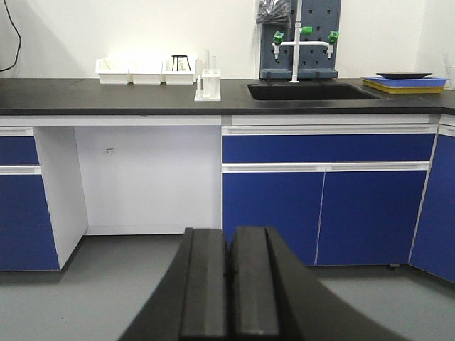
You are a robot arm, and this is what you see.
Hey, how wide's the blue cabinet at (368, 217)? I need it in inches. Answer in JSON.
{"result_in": 14.9}
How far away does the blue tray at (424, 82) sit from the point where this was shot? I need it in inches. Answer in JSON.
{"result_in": 57.6}
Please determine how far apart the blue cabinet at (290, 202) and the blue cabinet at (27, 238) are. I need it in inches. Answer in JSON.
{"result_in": 41.1}
